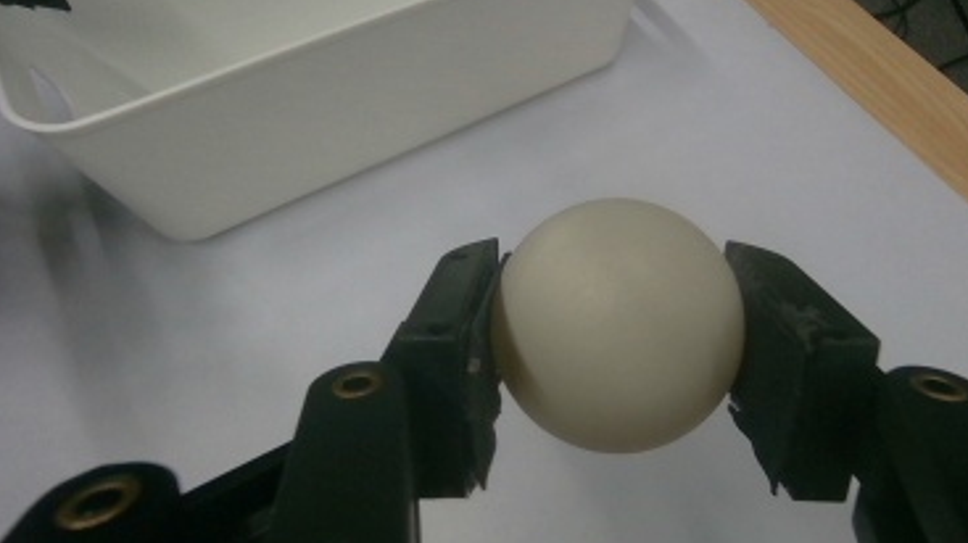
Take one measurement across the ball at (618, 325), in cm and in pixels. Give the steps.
Real span ≈ 3.7 cm
Endpoints: (497, 325), (742, 325)
Span in pixels = 742 - 497 = 245 px
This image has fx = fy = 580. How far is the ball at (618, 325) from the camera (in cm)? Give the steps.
Distance = focal length · real span / span in pixels = 580 · 3.7 / 245 = 8.8 cm
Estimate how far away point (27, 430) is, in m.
0.23
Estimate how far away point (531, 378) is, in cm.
8.6
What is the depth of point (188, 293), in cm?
26.6
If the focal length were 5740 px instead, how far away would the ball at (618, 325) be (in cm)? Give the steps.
Distance = focal length · real span / span in pixels = 5740 · 3.7 / 245 = 86.7 cm
